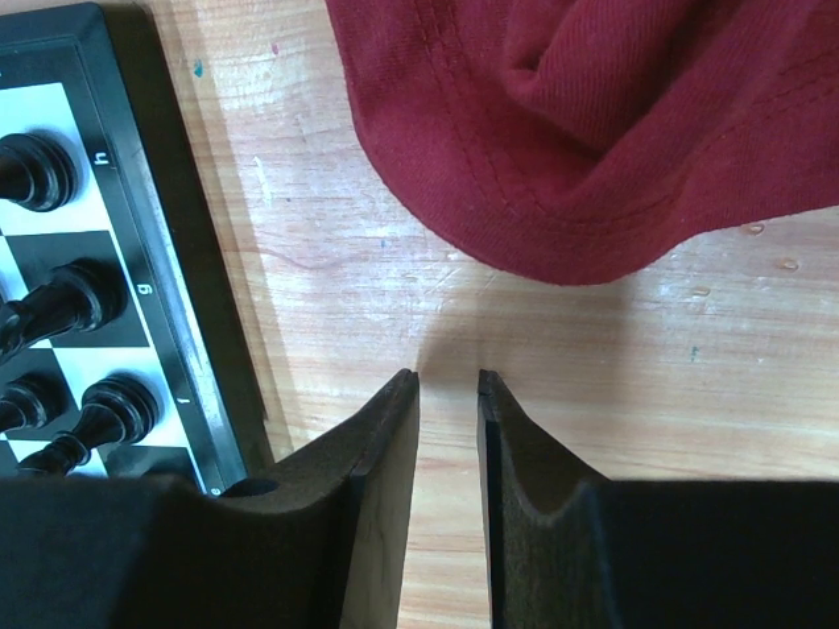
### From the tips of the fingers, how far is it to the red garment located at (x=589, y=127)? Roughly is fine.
It measures 3 in.

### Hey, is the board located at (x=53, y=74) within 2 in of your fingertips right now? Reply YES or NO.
NO

